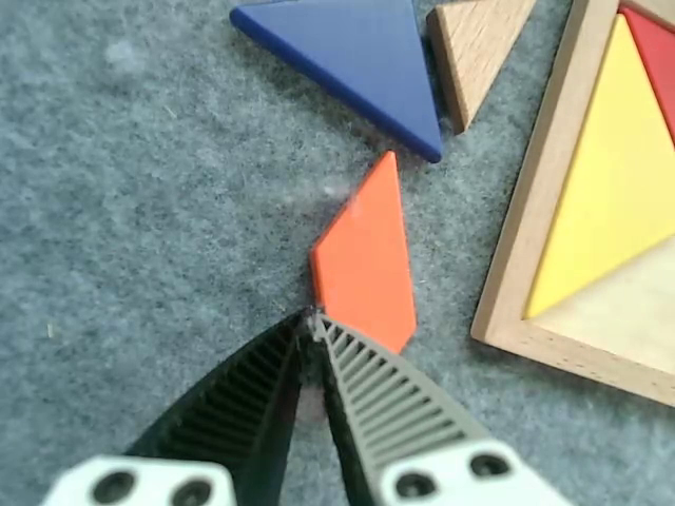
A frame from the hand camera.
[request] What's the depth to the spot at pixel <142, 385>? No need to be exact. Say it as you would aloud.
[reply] Five inches
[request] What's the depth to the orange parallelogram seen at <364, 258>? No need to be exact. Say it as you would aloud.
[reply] Five inches
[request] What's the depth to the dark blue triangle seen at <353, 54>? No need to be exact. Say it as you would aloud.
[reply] Five inches
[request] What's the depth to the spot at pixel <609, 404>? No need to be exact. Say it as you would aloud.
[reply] Six inches
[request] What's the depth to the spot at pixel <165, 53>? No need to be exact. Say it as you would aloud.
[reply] Five inches
